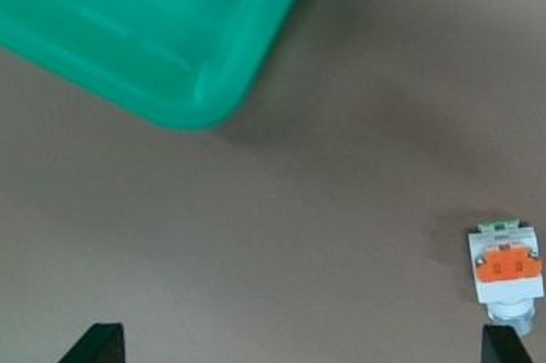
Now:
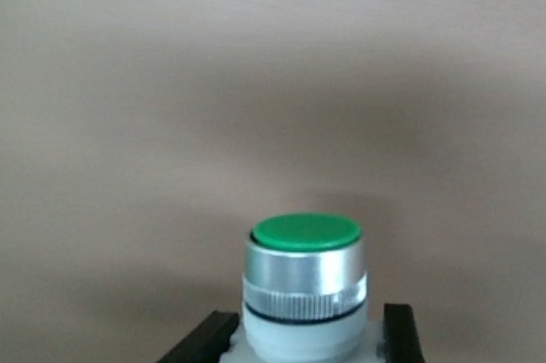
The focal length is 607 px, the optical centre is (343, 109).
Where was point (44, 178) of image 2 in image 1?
out of view
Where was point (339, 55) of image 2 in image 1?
out of view
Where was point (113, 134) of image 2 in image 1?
out of view
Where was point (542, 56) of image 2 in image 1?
out of view
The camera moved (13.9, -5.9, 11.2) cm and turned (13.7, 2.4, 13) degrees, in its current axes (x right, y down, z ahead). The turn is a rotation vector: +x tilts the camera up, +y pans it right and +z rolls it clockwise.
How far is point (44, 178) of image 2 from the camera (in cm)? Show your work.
Match in image 1: out of view, so can't triangulate
Depth ≈ 19.3 cm
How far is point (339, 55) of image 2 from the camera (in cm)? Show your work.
Match in image 1: out of view, so can't triangulate
Depth ≈ 18.8 cm
